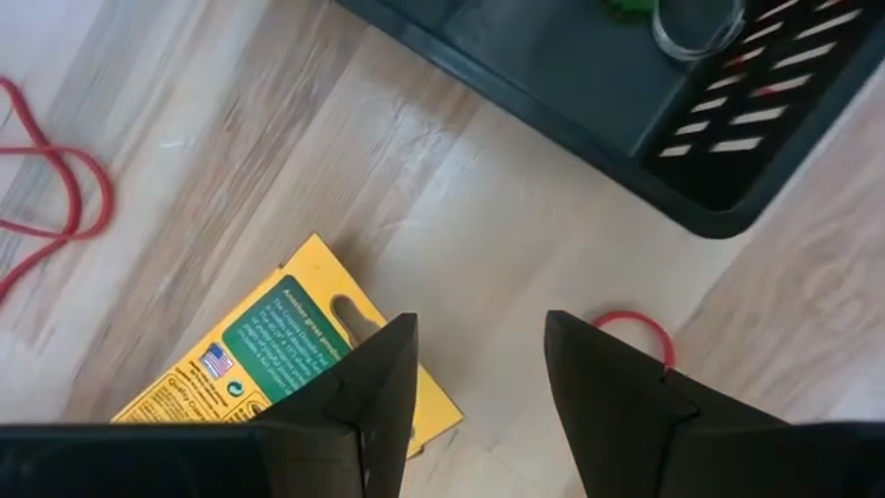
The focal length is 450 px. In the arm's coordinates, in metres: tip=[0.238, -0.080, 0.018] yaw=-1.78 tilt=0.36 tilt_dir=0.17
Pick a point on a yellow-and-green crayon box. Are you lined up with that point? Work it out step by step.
Yellow-and-green crayon box: at (281, 338)
Spot straight below the gripper: (492, 312)
Gap right in the picture ≈ -0.066 m
Gap up in the picture ≈ -0.009 m
Picture right, in the arm's axes = (cos(yaw), sin(yaw)) = (cos(-1.78), sin(-1.78)) = (-0.208, -0.978)
Picture up, in the arm's axes = (-sin(yaw), cos(yaw)) = (0.978, -0.208)
Move = gap right * picture right + gap up * picture up = -0.066 * (-0.208, -0.978) + (-0.009) * (0.978, -0.208) = (0.005, 0.066) m
Target = tip + move = (0.238, -0.080) + (0.005, 0.066) = (0.243, -0.014) m
Distance to move = sqrt(0.005^2 + 0.066^2) = 0.066 m
Lined up (within 0.02 m)? 0.066 >= 0.02, so no
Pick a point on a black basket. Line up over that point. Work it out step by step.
Black basket: at (705, 143)
Spot straight below the gripper: (492, 312)
Gap right in the picture ≈ 0.050 m
Gap up in the picture ≈ 0.043 m
Picture right, in the arm's axes = (cos(yaw), sin(yaw)) = (cos(-1.78), sin(-1.78)) = (-0.208, -0.978)
Picture up, in the arm's axes = (-sin(yaw), cos(yaw)) = (0.978, -0.208)
Move = gap right * picture right + gap up * picture up = 0.050 * (-0.208, -0.978) + 0.043 * (0.978, -0.208) = (0.032, -0.058) m
Target = tip + move = (0.238, -0.080) + (0.032, -0.058) = (0.270, -0.138) m
Distance to move = sqrt(0.032^2 + (-0.058)^2) = 0.066 m
Lined up already (within 0.02 m)? 0.066 >= 0.02, so no
